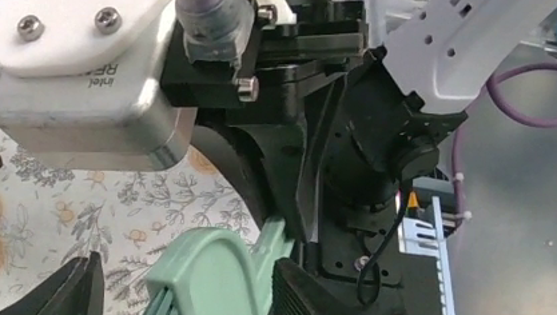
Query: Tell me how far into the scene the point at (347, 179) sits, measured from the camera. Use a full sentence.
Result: The point at (347, 179) sits 20.1 in from the camera.
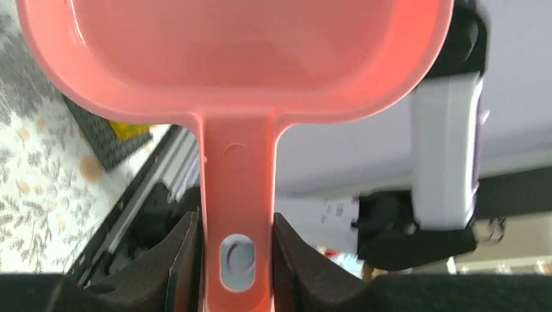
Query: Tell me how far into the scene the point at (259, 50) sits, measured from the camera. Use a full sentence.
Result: The point at (259, 50) sits 5.0 in from the camera.
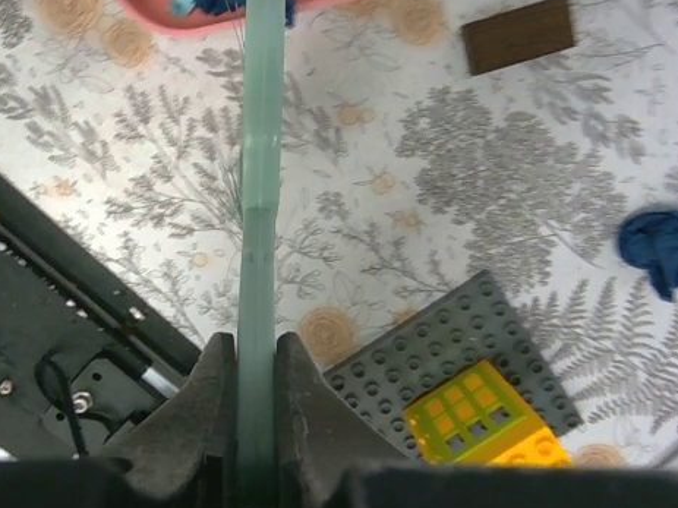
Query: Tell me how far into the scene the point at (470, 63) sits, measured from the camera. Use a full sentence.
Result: The point at (470, 63) sits 15.0 in from the camera.
